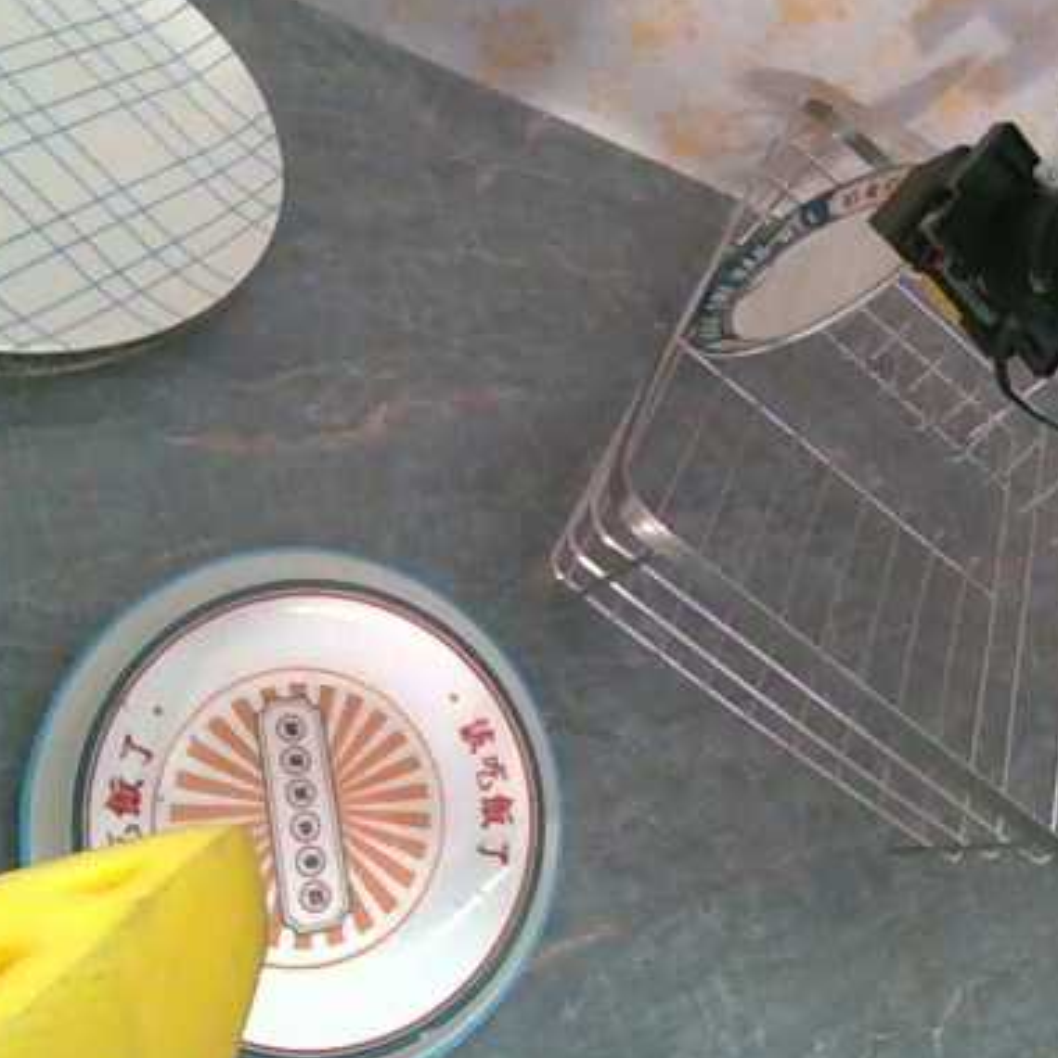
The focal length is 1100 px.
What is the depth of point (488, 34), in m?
0.676
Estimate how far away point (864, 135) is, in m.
0.754
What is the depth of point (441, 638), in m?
0.470
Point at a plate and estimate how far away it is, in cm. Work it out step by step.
Pixel: (302, 697)
Endpoints: (130, 607), (489, 1009)
Apparent span = sqrt((489 - 130)^2 + (1009 - 607)^2) = 539 px
True span: about 20.1 cm
Depth = focal length * true span / apparent span = 1100 * 20.1 / 539 = 41.0 cm
